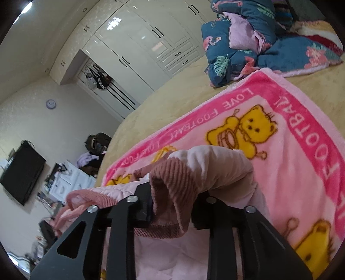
[request] Which is farther out, the ribbed hem seen at (172, 190) or the quilt seen at (248, 43)?
[reply] quilt
[request] Let me know the depth of pixel (199, 140). In centimeters, please. Number only.
[reply] 42.7
[request] Of the two, pixel (67, 187) and pixel (146, 58), which one is farther back?
[reply] pixel (146, 58)
[request] Can you tell me whether pixel (100, 149) or pixel (252, 69) is closer to the camera?
[reply] pixel (252, 69)
